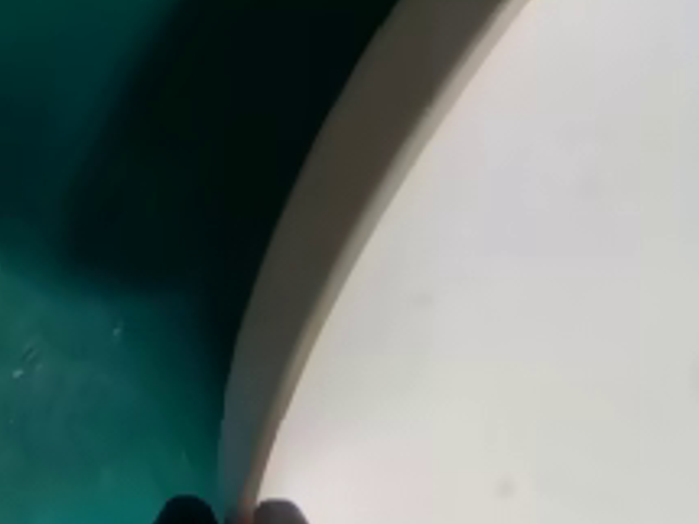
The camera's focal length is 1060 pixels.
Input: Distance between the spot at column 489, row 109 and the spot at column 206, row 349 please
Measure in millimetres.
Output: Roughly 40mm
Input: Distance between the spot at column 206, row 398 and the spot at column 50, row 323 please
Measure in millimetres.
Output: Roughly 22mm
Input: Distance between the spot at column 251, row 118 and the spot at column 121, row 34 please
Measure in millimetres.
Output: Roughly 16mm
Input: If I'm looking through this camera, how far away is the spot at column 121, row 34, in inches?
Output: Roughly 4in
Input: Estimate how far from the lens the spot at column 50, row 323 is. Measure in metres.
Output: Roughly 0.11m
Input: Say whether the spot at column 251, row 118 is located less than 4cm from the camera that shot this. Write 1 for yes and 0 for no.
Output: 0
